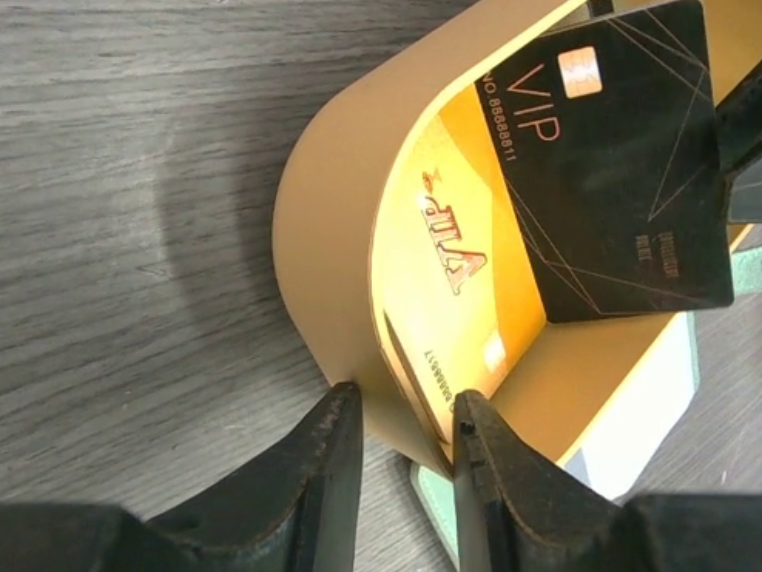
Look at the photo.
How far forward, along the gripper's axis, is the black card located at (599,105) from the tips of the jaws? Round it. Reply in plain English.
0.06 m from the fingertips.
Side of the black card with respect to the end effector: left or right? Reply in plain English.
Should be right.
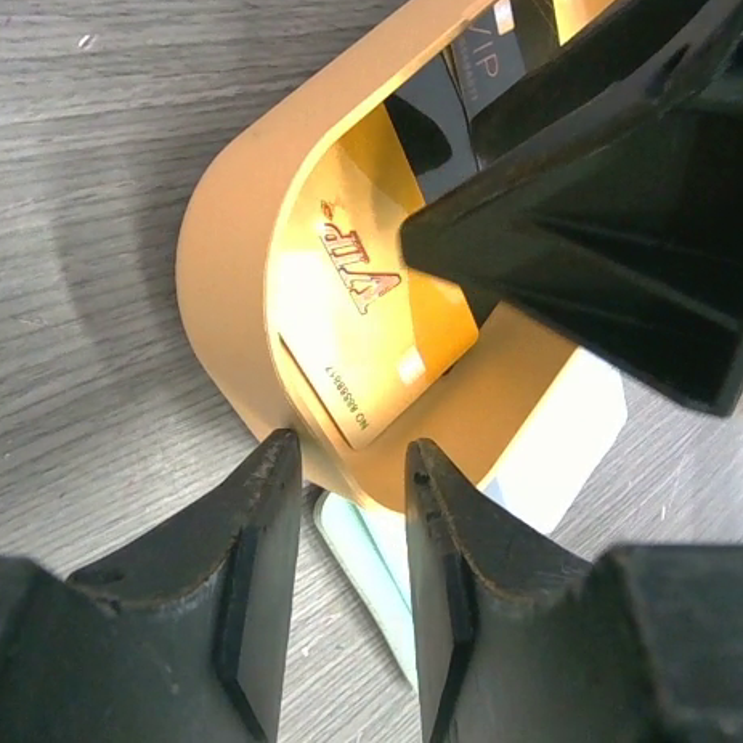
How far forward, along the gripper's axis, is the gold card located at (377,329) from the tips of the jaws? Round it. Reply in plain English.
0.04 m from the fingertips.
